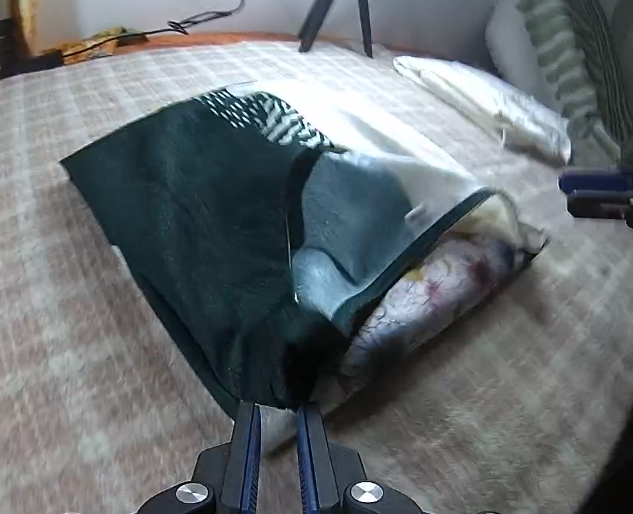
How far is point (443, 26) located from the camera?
0.716m

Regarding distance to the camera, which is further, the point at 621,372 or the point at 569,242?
the point at 569,242

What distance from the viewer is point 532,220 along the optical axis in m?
0.342

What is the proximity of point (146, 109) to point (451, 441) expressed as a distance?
1.036 feet

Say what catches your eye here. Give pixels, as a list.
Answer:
- floral-printed cloth (426,293)

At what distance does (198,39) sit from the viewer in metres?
0.460

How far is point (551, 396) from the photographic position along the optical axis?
20.6 centimetres

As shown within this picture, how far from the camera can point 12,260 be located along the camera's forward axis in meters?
0.176

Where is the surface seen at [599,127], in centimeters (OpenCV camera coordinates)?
(58.4, -28.5, 66.2)

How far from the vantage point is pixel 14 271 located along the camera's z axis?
0.563 ft

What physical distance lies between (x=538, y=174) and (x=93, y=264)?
0.464 metres

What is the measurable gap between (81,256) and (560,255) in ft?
1.204

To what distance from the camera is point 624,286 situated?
13.19 inches

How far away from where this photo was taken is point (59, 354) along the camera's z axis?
0.151 meters

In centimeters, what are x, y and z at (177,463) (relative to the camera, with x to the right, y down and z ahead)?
(-5.3, 7.9, 13.7)

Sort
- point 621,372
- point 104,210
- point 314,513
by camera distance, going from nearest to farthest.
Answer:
point 314,513 < point 104,210 < point 621,372

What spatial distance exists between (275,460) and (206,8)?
1.799 feet

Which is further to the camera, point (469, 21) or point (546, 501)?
point (469, 21)
